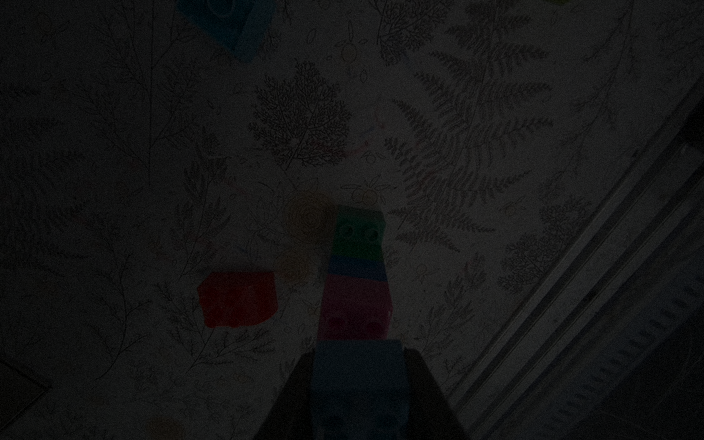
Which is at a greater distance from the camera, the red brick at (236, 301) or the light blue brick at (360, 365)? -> red brick
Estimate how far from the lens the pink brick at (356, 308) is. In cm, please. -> 10.6
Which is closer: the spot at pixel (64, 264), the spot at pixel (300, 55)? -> spot at pixel (300, 55)
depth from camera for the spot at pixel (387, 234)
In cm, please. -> 18.0
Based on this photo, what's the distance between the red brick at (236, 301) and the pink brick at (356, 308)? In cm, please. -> 10.5
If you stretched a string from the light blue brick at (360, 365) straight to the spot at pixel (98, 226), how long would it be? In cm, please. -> 21.1
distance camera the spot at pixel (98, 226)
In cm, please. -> 17.6
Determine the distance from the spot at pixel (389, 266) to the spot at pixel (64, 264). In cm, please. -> 24.3
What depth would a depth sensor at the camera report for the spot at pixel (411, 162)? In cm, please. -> 16.3
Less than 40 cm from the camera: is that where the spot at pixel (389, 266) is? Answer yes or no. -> yes
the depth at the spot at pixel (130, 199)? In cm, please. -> 16.9
